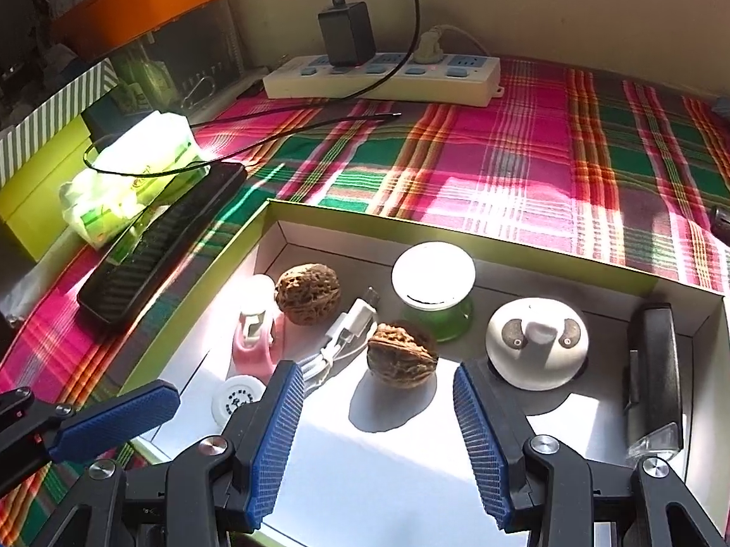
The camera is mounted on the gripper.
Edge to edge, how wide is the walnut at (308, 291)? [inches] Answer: 1.2 inches
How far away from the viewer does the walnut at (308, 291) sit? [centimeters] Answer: 17.5 centimeters
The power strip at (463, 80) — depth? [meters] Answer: 0.305 meters
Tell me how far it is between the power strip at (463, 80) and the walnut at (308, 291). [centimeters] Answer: 24.4 centimeters
